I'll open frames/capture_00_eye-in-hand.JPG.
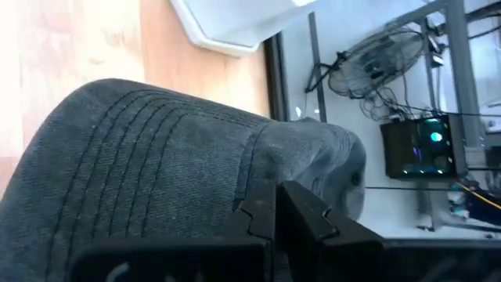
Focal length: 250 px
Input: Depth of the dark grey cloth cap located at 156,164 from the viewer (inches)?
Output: 4.2 inches
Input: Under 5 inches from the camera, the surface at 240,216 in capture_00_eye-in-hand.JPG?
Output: yes
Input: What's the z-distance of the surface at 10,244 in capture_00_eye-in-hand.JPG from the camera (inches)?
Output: 3.7 inches
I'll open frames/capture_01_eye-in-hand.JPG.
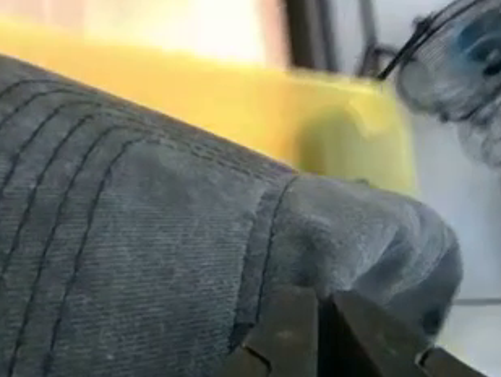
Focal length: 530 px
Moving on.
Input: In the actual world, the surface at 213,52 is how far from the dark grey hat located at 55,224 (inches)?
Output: 6.7 inches
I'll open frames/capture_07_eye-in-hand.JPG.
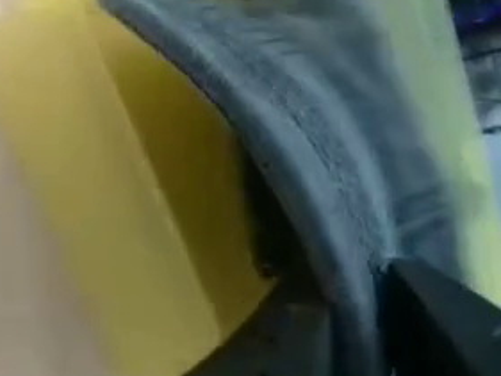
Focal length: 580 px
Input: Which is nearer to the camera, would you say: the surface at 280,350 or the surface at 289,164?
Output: the surface at 280,350
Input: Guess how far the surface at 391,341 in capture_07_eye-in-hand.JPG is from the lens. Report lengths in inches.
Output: 3.7 inches
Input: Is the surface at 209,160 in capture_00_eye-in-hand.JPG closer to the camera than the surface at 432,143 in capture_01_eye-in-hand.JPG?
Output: yes
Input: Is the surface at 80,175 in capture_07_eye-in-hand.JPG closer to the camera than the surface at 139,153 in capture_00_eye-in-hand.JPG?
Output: no
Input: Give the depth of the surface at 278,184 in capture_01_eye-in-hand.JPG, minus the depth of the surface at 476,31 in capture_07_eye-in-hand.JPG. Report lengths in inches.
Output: -75.1 inches
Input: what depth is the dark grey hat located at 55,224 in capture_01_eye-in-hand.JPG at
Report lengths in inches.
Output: 4.4 inches
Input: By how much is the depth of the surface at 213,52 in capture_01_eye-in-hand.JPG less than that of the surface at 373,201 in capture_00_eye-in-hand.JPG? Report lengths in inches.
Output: 67.7 inches
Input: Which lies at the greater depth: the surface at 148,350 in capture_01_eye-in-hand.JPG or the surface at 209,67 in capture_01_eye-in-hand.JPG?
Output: the surface at 209,67 in capture_01_eye-in-hand.JPG
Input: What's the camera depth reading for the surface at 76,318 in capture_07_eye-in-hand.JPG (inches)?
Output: 7.7 inches
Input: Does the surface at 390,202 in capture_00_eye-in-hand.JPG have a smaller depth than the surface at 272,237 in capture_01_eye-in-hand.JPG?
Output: no
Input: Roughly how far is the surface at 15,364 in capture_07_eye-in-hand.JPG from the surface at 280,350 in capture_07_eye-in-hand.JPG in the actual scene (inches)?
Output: 5.5 inches
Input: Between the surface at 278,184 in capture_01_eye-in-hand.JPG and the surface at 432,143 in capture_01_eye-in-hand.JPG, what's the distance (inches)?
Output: 71.2 inches
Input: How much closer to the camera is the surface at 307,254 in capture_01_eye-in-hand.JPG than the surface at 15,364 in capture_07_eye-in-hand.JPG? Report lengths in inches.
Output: 2.7 inches
